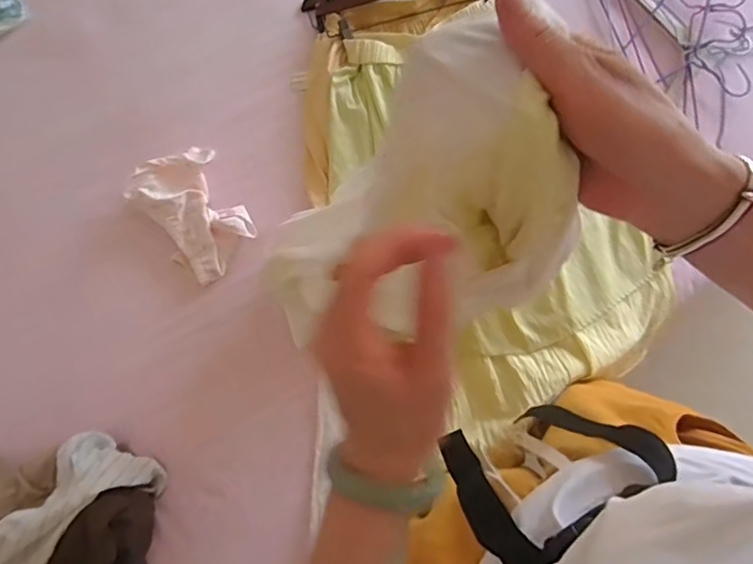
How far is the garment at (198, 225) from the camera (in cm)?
87.4
